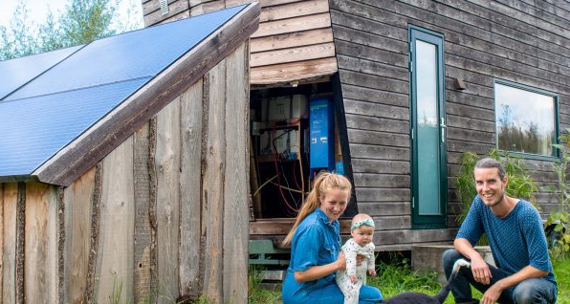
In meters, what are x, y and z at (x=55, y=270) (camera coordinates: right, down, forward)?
(-1.17, 0.60, 4.06)

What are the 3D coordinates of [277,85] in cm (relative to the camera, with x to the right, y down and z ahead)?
(-7, -71, 831)

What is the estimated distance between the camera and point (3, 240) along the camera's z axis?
4.31 m

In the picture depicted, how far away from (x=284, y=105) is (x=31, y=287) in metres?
5.22

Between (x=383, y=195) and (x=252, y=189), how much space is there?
1776mm

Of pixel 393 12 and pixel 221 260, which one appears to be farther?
pixel 393 12

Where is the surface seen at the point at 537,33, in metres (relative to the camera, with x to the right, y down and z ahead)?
(3.50, -1.64, 10.72)

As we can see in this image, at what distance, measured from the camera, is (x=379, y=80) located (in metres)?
8.09

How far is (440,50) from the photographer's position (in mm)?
8993

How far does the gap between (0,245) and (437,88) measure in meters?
5.78

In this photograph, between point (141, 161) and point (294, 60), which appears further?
point (294, 60)

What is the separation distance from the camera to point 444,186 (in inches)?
351

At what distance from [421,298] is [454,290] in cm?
106

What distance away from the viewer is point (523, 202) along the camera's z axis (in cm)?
467

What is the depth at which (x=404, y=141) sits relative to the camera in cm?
834

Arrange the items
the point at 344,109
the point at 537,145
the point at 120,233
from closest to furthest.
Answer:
the point at 120,233 → the point at 344,109 → the point at 537,145

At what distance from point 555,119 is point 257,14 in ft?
22.4

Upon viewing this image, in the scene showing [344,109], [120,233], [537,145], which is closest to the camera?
[120,233]

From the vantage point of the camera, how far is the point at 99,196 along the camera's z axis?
431 cm

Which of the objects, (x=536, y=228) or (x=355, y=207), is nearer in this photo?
(x=536, y=228)

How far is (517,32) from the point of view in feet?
33.9

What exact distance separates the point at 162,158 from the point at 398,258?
15.1ft

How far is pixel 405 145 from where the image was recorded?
8.34 m
